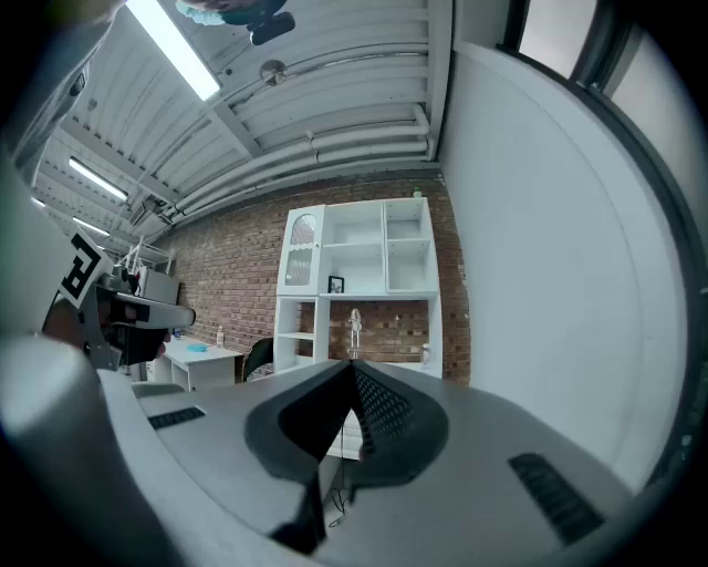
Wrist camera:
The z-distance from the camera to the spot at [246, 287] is 147 centimeters.
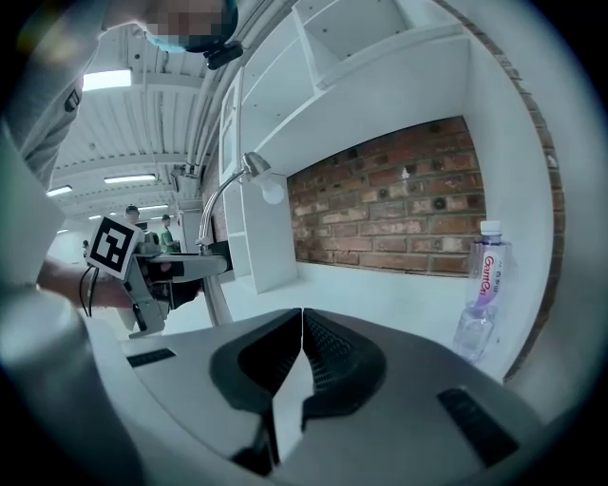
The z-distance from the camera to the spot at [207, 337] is 6 centimeters.
